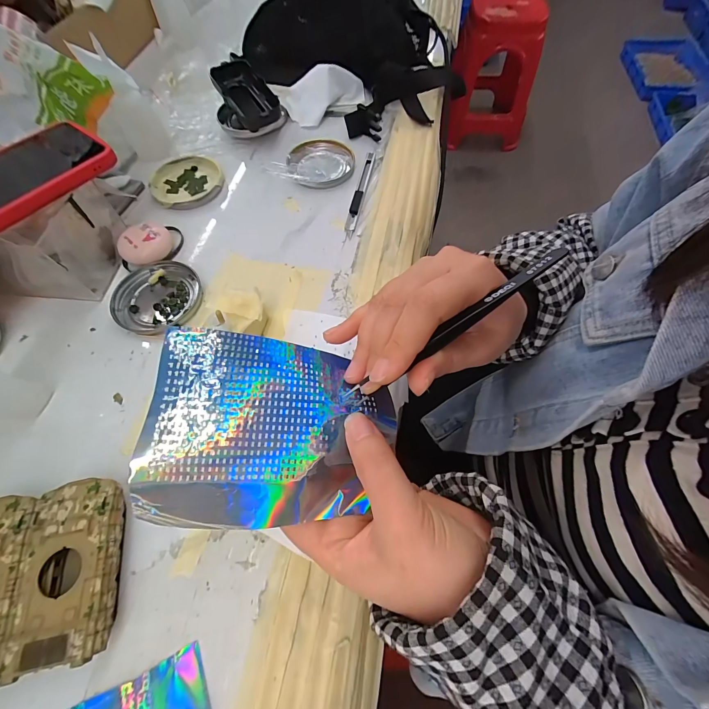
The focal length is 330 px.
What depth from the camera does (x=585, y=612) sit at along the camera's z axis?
137 millimetres

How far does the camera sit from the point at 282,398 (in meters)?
0.166

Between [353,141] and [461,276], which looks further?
[353,141]

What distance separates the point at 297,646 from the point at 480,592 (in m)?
0.130

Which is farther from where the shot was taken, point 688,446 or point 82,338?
point 82,338

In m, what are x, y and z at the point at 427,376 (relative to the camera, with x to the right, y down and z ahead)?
(0.036, 0.011, 0.159)

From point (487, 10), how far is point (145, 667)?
1949 millimetres

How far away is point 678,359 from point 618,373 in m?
0.062

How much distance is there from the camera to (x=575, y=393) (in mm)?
215

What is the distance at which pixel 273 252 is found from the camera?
1.110ft

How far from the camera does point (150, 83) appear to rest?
0.481 m

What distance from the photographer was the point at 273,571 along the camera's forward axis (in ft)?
0.696

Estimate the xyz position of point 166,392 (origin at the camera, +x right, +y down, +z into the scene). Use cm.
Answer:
(-8.9, 1.8, 15.5)

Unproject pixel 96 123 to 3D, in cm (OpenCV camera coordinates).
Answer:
(-28.9, -25.8, 36.5)

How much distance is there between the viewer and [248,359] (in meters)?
0.170

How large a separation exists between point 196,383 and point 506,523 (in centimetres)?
15.7

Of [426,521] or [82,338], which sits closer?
[426,521]

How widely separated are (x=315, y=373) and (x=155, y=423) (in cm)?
7.9

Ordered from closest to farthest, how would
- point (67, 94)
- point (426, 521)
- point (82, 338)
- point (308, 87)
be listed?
point (426, 521), point (82, 338), point (67, 94), point (308, 87)

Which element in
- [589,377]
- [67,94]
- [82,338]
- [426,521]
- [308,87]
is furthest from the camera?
[308,87]

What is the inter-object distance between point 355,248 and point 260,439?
0.238 metres

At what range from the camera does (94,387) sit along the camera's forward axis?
27.0cm

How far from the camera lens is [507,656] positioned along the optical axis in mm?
124
